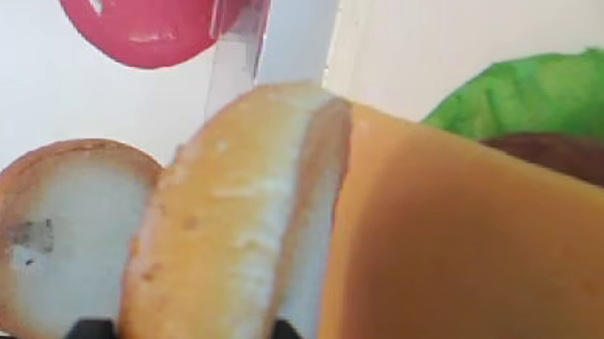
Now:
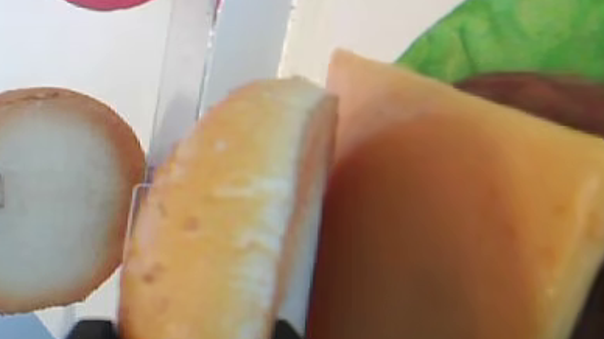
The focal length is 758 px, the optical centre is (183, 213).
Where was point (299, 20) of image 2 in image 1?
[333, 78]
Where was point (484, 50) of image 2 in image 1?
[510, 111]
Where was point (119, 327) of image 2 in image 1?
on the gripper
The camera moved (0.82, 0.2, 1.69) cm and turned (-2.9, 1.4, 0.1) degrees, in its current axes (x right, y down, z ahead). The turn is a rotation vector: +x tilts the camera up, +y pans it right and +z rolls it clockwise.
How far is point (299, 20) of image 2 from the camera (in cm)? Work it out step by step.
Same point in image 1: (333, 78)
Lens distortion: small
With the camera's turn undone = (333, 78) rotated by (2.9, -1.4, -0.1) degrees = (315, 38)
Shift in y = 38 − 20 = 18 px
Pixels from centre = 38 − 213 = -175 px
Depth = (focal length × move down − pixels from centre × move ahead) ÷ shift = (758 × 0.2 − (-175) × 1.69) ÷ 18 = (151.6 − (-295.75)) ÷ 18 = 447.35 ÷ 18 = 24.9 cm
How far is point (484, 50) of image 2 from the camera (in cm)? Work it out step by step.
Same point in image 1: (510, 111)
Lens distortion: small
With the camera's turn undone = (510, 111) rotated by (2.9, -1.4, -0.1) degrees = (491, 72)
Shift in y = 72 − 50 = 22 px
Pixels from centre = 72 − 213 = -141 px
Depth = (focal length × move down − pixels from centre × move ahead) ÷ shift = (758 × 0.2 − (-141) × 1.69) ÷ 22 = (151.6 − (-238.29)) ÷ 22 = 389.89 ÷ 22 = 17.7 cm
